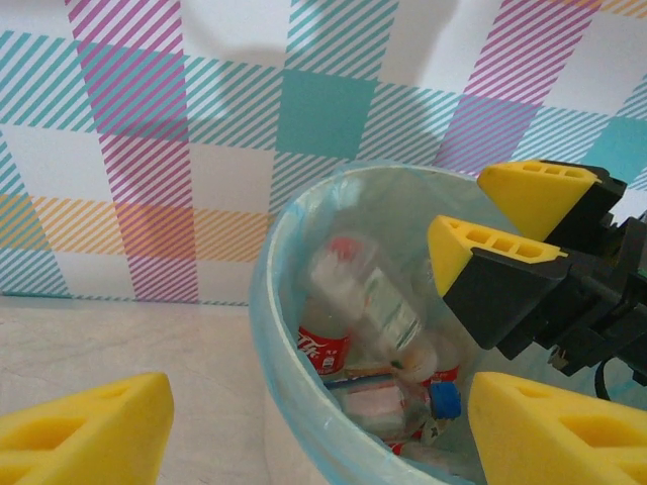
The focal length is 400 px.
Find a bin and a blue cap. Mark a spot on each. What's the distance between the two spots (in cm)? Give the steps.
Bin: at (389, 201), depth ≈ 36.9 cm
Blue cap: at (443, 393), depth ≈ 34.7 cm
Offset in the image plane ≈ 17.6 cm
Depth offset = 36.9 − 34.7 = 2.2 cm
Distance = √(offset in the image plane² + depth offset²) = √(17.6² + 2.2²) = 17.7 cm
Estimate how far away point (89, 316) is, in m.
0.523
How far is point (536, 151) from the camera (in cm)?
44.1
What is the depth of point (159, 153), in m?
0.408
